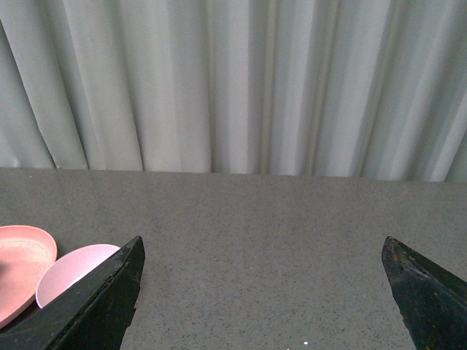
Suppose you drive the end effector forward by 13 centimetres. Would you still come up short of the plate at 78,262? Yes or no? Yes
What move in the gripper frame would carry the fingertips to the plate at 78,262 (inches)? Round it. Left: 10 inches / down: 10 inches / forward: 9 inches
